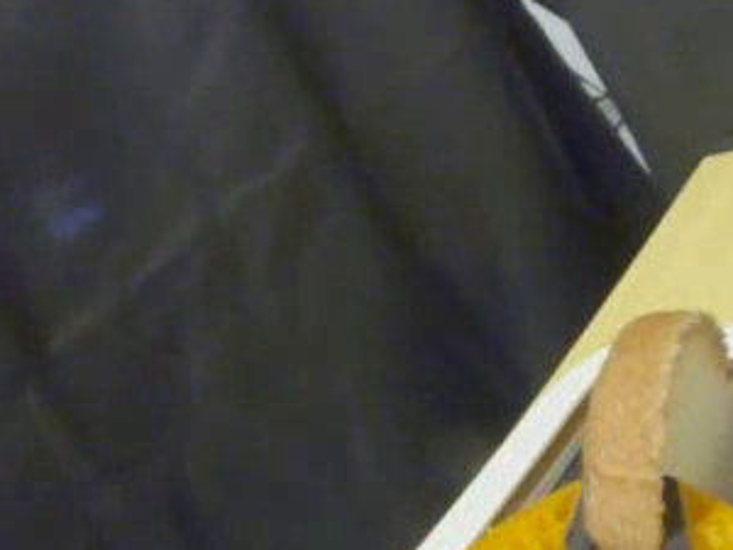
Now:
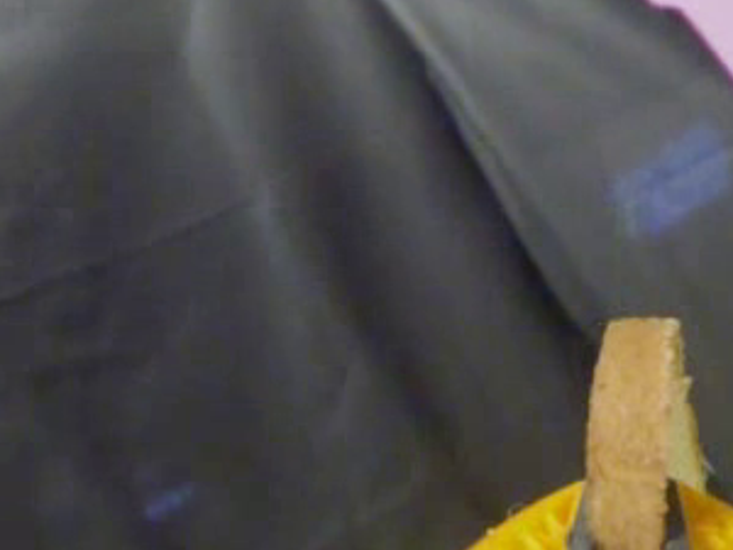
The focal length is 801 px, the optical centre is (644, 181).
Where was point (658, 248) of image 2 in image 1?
out of view
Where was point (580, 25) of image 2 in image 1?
out of view
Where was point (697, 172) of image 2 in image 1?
out of view
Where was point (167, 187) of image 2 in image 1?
out of view
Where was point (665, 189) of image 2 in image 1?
out of view
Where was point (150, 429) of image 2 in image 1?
out of view
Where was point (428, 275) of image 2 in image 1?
out of view
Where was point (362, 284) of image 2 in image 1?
out of view
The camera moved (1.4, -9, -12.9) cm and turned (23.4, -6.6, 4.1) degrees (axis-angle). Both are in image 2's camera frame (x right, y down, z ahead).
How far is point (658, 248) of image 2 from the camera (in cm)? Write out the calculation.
Match in image 1: out of view, so can't triangulate
Depth by eye ≈ 98.9 cm
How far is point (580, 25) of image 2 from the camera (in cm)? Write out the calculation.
Match in image 1: out of view, so can't triangulate
Depth by eye ≈ 97.2 cm
